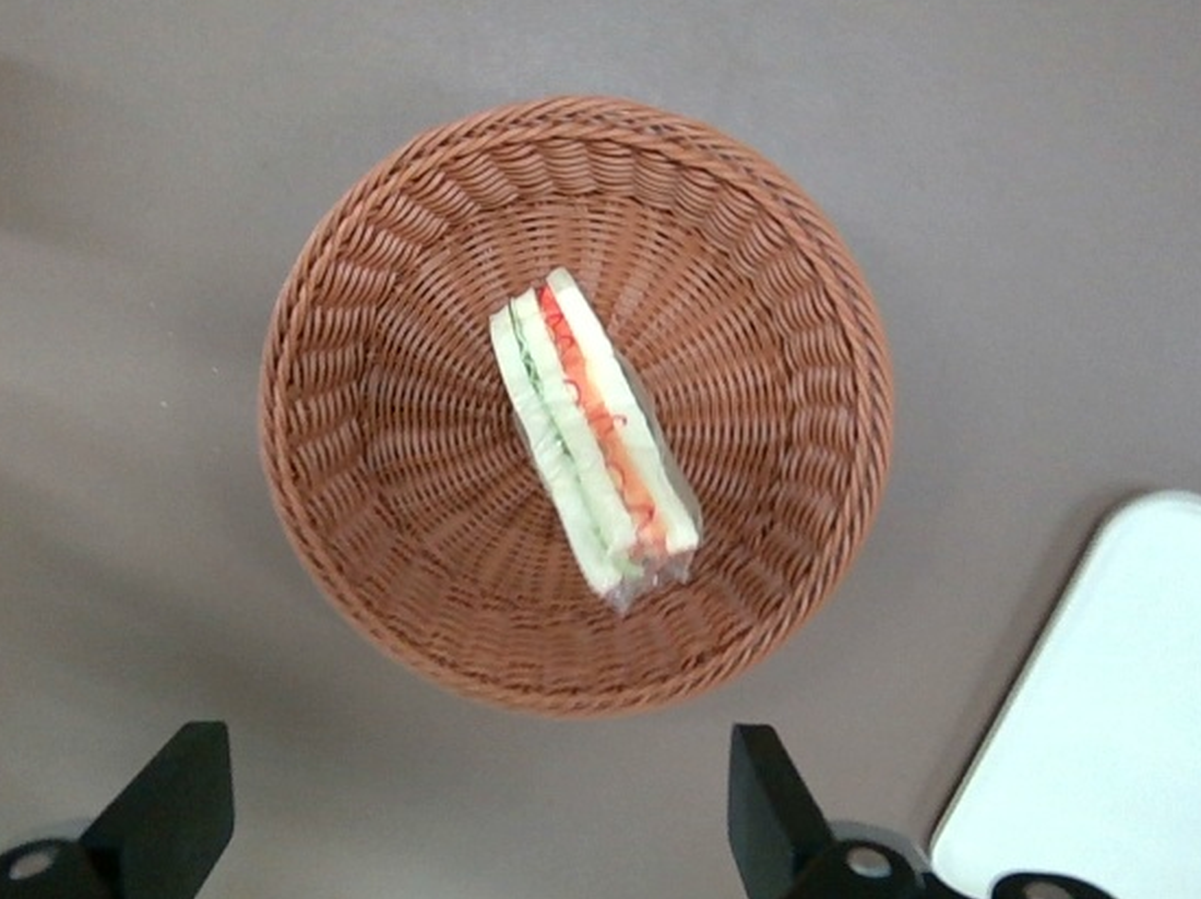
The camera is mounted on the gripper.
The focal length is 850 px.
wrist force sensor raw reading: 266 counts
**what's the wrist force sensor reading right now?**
the wrist force sensor reads 266 counts.

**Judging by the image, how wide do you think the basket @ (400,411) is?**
0.289 m

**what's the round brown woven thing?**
a wicker basket

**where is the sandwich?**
in the brown basket

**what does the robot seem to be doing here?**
it seems to be picking up or placing a wrapped sandwich in a basket.

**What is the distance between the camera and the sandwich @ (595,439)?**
0.351 m

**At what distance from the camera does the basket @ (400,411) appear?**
0.438 m

